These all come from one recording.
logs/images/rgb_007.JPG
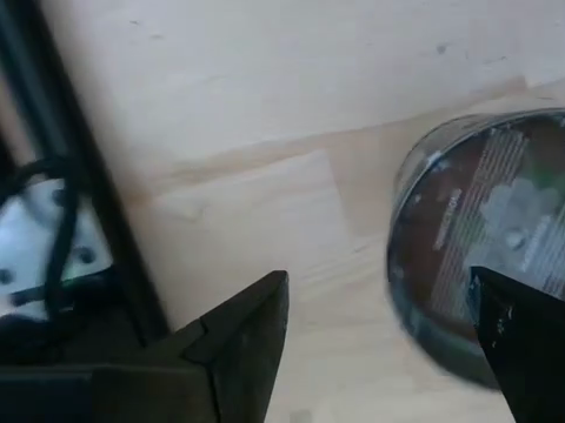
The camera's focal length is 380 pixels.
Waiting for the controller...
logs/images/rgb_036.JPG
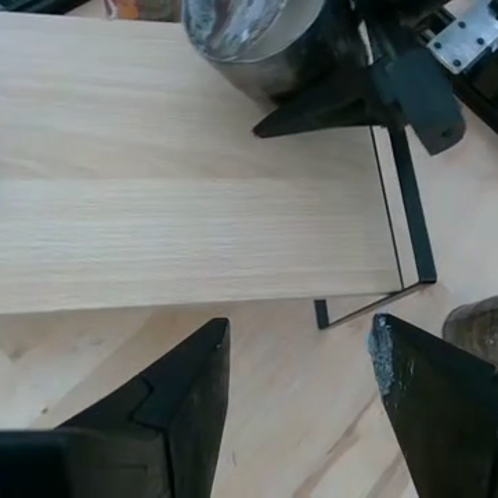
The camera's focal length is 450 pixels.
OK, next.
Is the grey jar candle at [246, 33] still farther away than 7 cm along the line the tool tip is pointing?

Yes

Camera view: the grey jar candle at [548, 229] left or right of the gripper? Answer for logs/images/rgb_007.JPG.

right

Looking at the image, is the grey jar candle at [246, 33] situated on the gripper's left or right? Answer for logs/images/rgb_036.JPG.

left

